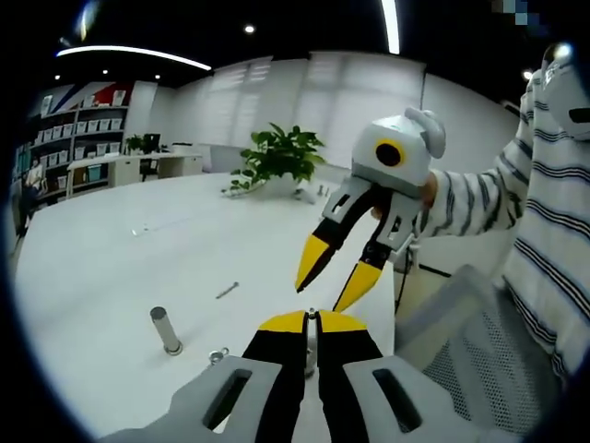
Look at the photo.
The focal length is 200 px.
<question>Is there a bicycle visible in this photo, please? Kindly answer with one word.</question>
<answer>No</answer>
<question>How far into the scene is the spot at x=228, y=291, counting from the camera?</question>
<answer>The depth is 29.0 cm.</answer>
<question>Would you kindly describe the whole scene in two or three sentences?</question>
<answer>A large white table in an office-like room holds a few small metal parts and a leafy green plant. A person in a striped top is holding a grey, black and yellow gripper over the table, and a similar gripper reaches in from the bottom of the view. Shelves and a desk stand in the background.</answer>
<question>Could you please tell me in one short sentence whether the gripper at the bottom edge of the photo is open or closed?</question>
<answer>The gripper at the bottom edge looks closed, with its tips close together.</answer>
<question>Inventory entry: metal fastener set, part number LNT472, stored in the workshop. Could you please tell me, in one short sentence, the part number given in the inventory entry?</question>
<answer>The part number is LNT472.</answer>
